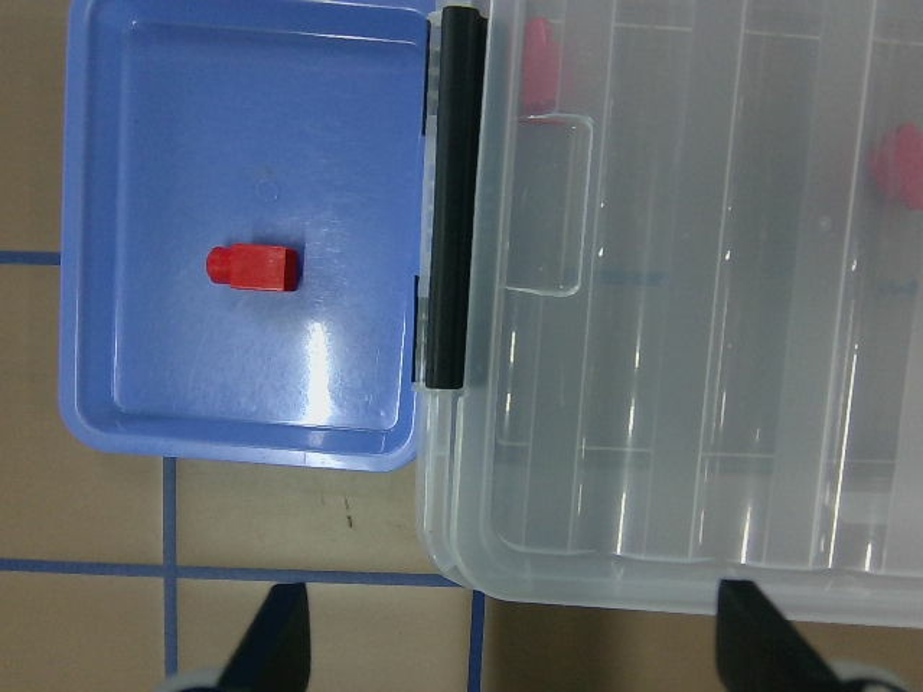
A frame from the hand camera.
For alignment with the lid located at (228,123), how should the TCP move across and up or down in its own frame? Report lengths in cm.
18 to the left and 19 up
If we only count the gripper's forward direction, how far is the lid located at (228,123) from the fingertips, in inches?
13
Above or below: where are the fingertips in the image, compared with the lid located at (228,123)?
below
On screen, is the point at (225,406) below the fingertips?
no
